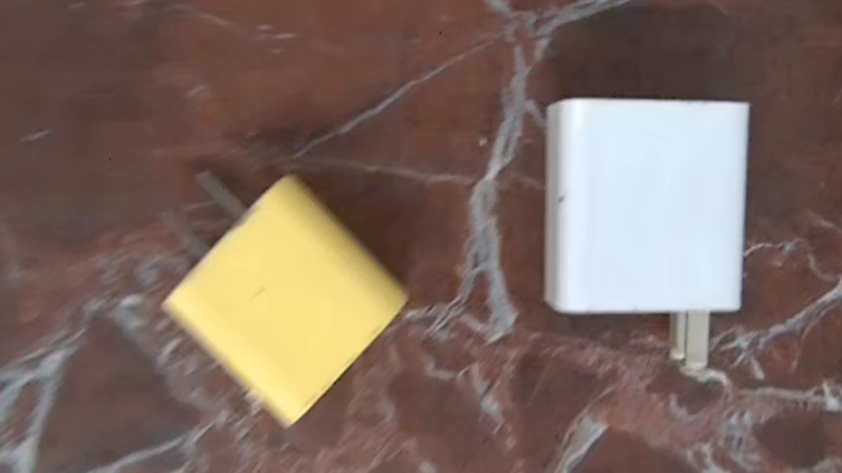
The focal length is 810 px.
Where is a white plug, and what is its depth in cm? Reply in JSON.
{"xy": [645, 207], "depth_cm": 20.4}
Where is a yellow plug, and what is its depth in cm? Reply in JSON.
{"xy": [283, 300], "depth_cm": 19.6}
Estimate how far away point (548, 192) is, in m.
0.229
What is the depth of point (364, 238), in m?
0.224
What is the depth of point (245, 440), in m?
0.226
